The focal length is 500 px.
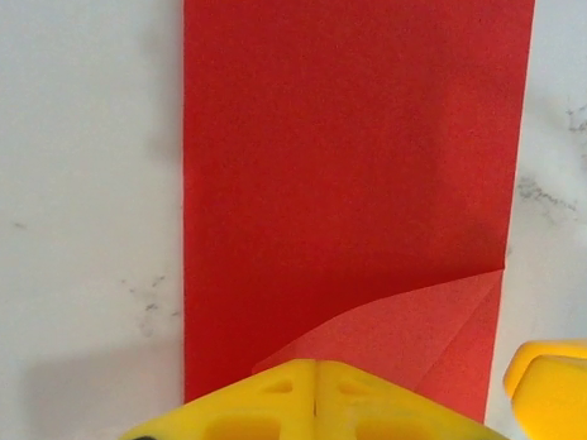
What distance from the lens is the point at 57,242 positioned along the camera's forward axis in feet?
0.294

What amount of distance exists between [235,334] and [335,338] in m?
0.026

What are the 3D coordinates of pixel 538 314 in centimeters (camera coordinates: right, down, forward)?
(8.1, 3.1, 15.9)

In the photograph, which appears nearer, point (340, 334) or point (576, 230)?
point (340, 334)

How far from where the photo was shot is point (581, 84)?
0.491 feet

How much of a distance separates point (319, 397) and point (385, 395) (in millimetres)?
10

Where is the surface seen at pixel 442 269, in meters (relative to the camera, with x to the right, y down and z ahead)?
(0.041, 0.014, 0.135)

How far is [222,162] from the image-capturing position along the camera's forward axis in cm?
10.1

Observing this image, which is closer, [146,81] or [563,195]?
[146,81]

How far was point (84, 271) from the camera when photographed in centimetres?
9.2

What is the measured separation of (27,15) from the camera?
82 millimetres

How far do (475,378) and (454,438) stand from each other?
0.096 meters

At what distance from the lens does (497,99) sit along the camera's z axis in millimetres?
134

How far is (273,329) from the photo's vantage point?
113 millimetres

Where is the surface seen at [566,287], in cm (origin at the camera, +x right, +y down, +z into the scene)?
(9.3, 2.3, 16.4)

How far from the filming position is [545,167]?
0.488 feet

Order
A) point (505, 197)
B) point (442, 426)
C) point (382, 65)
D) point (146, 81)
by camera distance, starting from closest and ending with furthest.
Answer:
point (442, 426) < point (146, 81) < point (382, 65) < point (505, 197)

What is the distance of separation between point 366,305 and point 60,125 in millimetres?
79

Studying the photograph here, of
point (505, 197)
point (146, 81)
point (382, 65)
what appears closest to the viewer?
point (146, 81)

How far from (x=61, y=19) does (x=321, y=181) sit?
0.193 feet

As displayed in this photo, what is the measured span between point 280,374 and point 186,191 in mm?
40

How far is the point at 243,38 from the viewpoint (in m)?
0.099

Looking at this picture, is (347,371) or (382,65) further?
(382,65)
